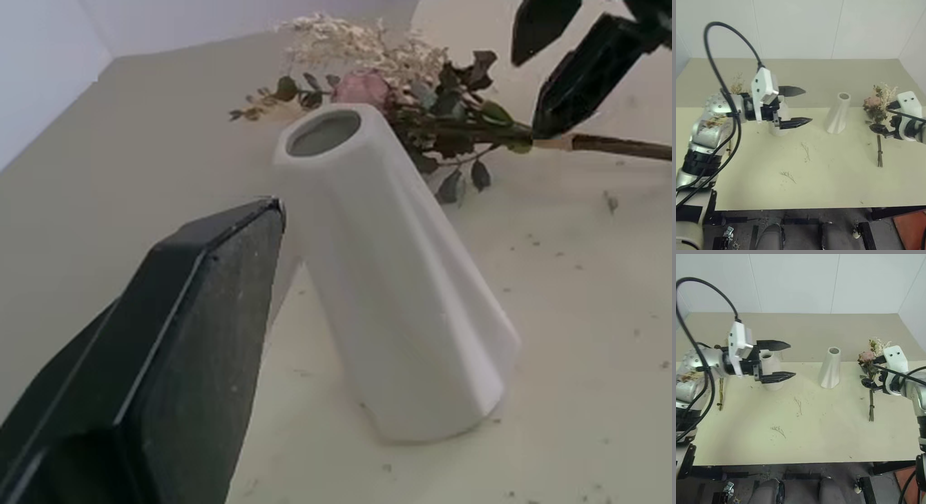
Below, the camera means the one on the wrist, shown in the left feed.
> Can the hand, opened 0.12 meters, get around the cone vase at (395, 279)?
Yes
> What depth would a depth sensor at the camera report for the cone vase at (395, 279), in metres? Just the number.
0.278
